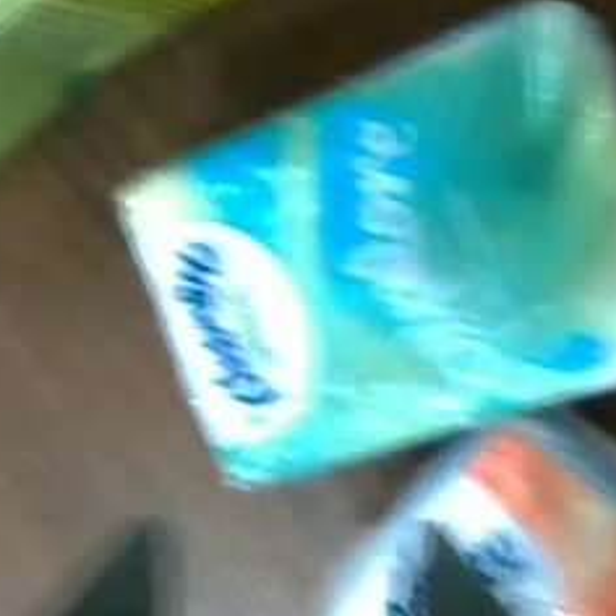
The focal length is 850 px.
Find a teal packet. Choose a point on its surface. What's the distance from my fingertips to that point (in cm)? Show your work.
Where the fingertips would meet: pixel (282, 561), depth ≈ 9.5 cm
Teal packet: pixel (411, 257), depth ≈ 11.9 cm
Ahead = object depth − fingertip depth = 11.9 − 9.5 = 2.4 cm
Right of the fingertips ≈ 1.8 cm
Down from the fingertips ≈ -3.4 cm
Total distance = √(ahead² + right² + down²) = √(2.4² + 1.8² + (-3.4)²) = 4.5 cm
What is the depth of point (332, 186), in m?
0.121
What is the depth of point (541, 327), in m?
0.115
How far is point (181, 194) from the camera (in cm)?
13.0
